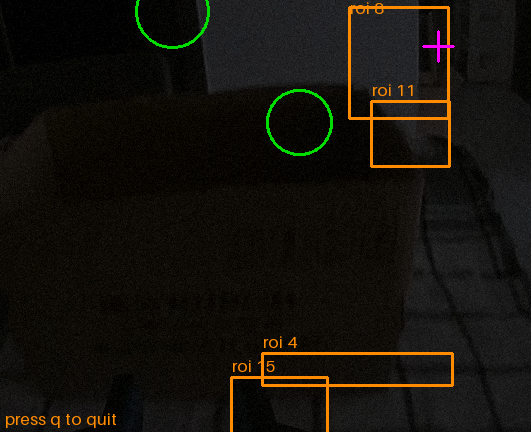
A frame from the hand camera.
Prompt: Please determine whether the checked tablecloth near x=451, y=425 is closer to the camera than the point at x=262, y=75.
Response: Yes

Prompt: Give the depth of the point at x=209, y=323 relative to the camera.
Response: ~261 millimeters

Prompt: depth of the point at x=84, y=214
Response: ~222 millimeters

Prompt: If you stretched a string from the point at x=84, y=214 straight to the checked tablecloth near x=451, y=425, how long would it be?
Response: ~241 millimeters

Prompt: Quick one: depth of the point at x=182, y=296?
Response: ~251 millimeters

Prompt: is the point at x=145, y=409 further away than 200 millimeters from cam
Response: Yes

